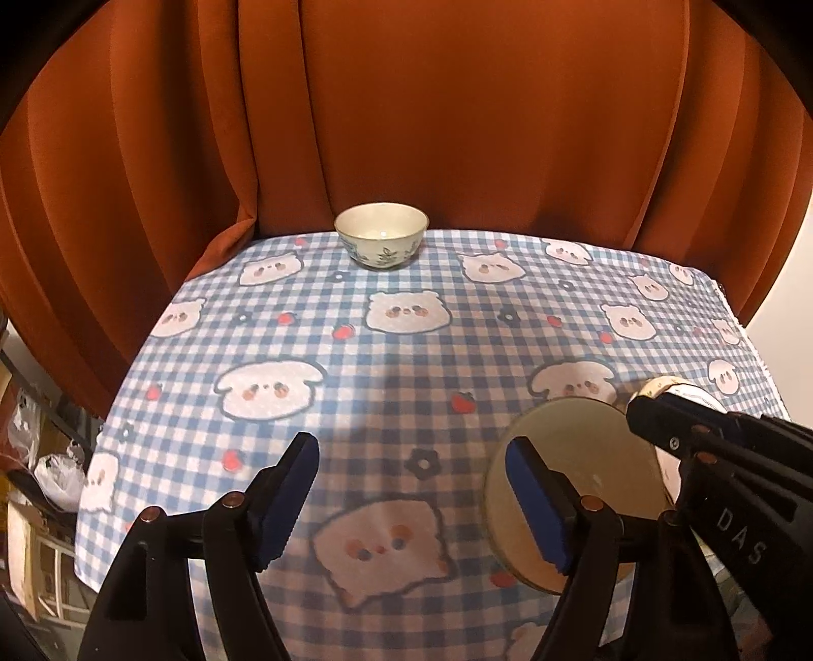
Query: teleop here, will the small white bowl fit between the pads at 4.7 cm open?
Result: no
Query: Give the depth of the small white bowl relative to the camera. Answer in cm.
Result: 42.5 cm
